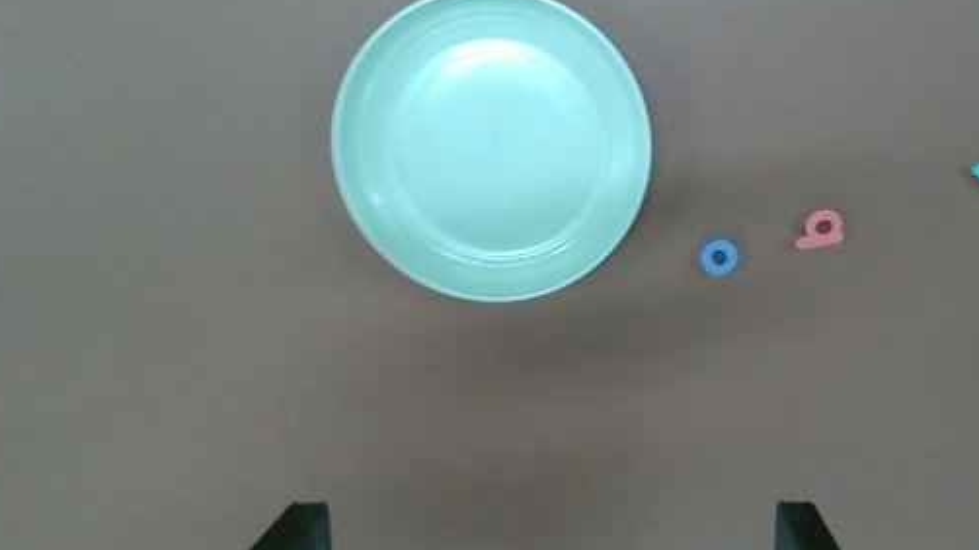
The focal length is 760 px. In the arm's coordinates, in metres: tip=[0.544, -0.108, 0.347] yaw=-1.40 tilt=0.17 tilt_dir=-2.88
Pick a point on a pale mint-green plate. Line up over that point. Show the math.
Pale mint-green plate: at (494, 141)
Where the gripper would land: (577, 193)
Gap right in the image ≈ -0.053 m
Gap up in the image ≈ 0.035 m
Image right, in the arm's axes = (cos(yaw), sin(yaw)) = (cos(-1.40), sin(-1.40)) = (0.170, -0.985)
Image up, in the arm's axes = (-sin(yaw), cos(yaw)) = (0.985, 0.170)
Move = gap right · image right + gap up · image up = -0.053 · (0.170, -0.985) + 0.035 · (0.985, 0.170) = (0.025, 0.058) m
New position = tip + move = (0.544, -0.108) + (0.025, 0.058) = (0.569, -0.050) m
Length of the move = √(0.025² + 0.058²) = 0.063 m
Lined up to begin with (within 0.02 m)? 0.063 ≥ 0.02, so no
